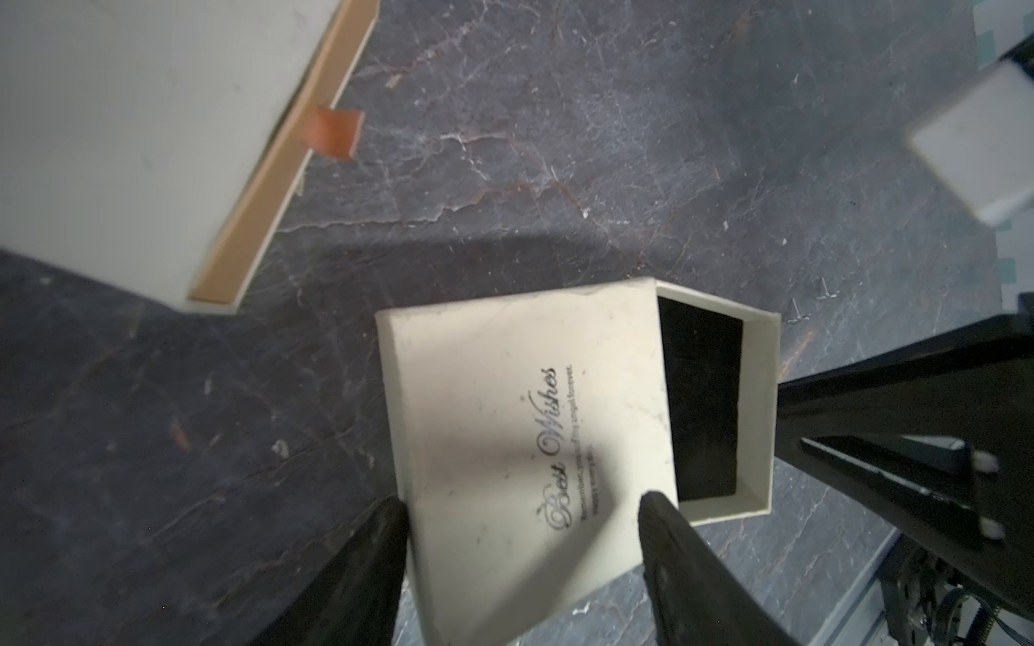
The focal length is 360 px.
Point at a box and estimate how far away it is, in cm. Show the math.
Position in the image: (504, 414)
Endpoints: (573, 288), (611, 581)
Size in the image = √((611 − 573)² + (581 − 288)²) = 295 px
Physical size ≈ 7.7 cm
Distance from the camera = focal length × physical size / size in the image = 360 × 7.7 / 295 = 9.4 cm
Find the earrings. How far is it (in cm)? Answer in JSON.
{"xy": [797, 314], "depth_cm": 21.2}
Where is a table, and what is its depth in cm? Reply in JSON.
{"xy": [615, 139], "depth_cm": 15.2}
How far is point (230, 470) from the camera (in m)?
0.092
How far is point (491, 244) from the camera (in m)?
0.125
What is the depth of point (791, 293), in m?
0.210
